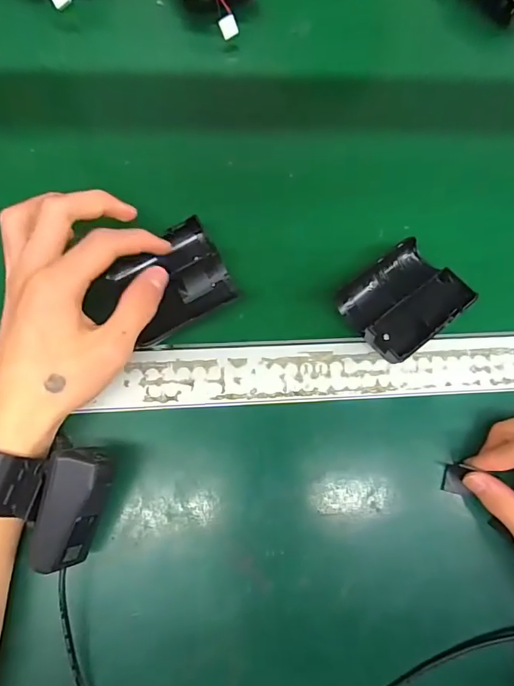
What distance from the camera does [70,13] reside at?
401 millimetres

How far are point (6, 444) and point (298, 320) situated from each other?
0.21 m

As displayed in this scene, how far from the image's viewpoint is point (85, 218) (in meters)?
0.29

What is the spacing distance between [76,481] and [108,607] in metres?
0.10

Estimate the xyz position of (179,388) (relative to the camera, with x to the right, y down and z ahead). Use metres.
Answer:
(-0.053, 0.034, 0.316)

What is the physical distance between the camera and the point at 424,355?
0.33m

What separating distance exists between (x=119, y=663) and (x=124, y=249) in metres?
0.26

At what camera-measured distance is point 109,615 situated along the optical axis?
0.28 meters

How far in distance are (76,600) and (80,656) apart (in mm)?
33

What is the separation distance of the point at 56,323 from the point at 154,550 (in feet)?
0.51

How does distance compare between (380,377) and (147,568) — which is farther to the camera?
(380,377)

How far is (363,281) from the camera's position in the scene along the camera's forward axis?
0.32 meters

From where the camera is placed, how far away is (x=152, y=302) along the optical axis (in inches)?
11.24

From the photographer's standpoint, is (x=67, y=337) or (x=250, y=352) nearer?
(x=67, y=337)

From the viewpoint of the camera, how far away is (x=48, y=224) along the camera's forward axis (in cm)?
27.3

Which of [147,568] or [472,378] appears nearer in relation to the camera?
[147,568]

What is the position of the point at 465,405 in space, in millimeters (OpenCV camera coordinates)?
(153, 47, 313)

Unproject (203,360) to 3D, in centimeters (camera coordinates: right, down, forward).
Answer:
(-3.8, 1.4, 32.2)

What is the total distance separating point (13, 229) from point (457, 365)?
0.31 m

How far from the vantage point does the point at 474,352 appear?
1.068ft

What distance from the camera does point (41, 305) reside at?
255 millimetres
